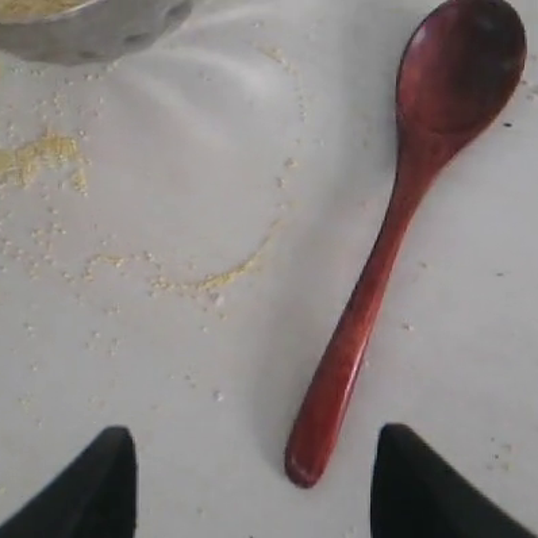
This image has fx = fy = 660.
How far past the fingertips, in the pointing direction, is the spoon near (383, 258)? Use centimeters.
12.5 centimeters
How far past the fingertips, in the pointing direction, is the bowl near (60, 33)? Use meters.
0.133 meters
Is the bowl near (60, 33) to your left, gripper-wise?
Yes
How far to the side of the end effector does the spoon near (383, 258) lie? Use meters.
0.046 meters to the right
